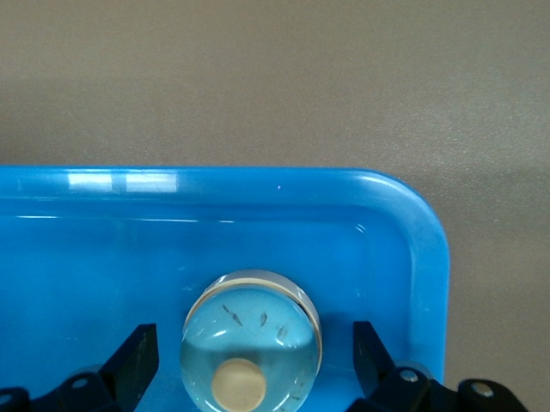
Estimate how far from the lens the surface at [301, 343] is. 12.7 cm
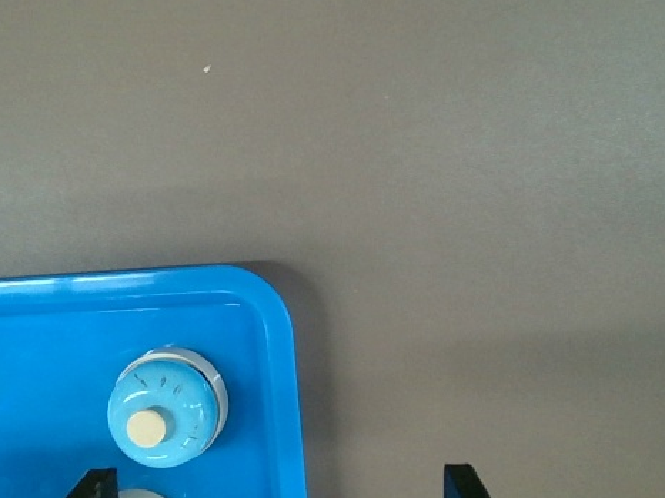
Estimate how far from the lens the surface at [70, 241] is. 31.3 cm
